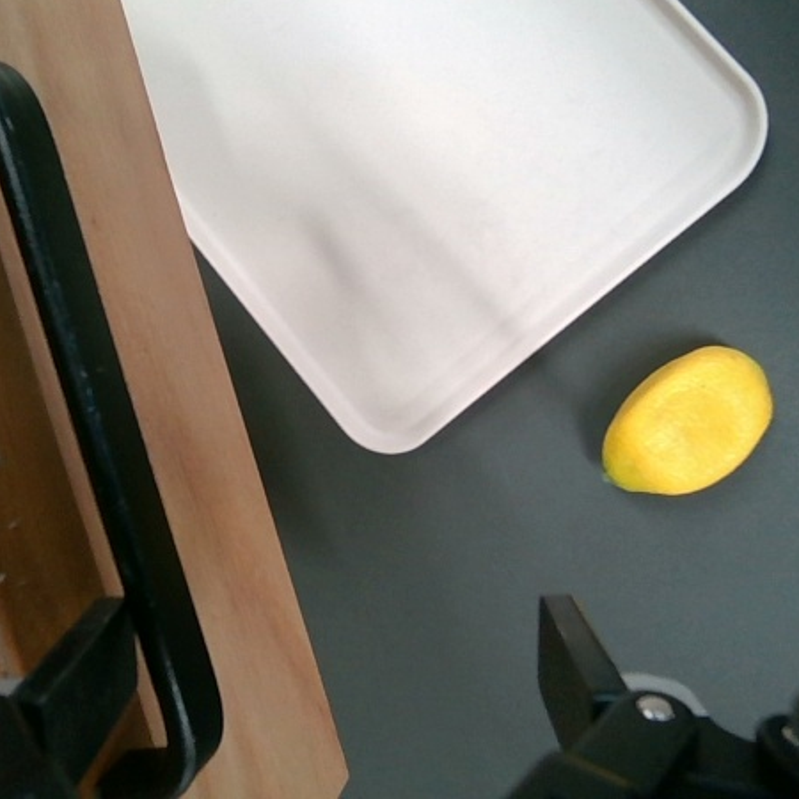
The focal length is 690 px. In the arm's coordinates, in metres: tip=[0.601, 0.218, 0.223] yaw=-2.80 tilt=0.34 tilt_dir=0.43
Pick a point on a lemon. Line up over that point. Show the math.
Lemon: pixel (691, 419)
Spot straight below the gripper: (500, 406)
Error right in the picture: about 0.092 m
Error up in the picture: about 0.005 m
Picture right, in the arm's axes = (cos(yaw), sin(yaw)) = (cos(-2.80), sin(-2.80)) = (-0.942, -0.335)
Picture up, in the arm's axes = (-sin(yaw), cos(yaw)) = (0.335, -0.942)
Move = error right * picture right + error up * picture up = 0.092 * (-0.942, -0.335) + 0.005 * (0.335, -0.942) = (-0.085, -0.036) m
Goal = tip + move = (0.601, 0.218) + (-0.085, -0.036) = (0.516, 0.182) m
Length of the move = sqrt((-0.085)^2 + (-0.036)^2) = 0.092 m
Already lined up (within 0.02 m)? 0.092 >= 0.02, so no
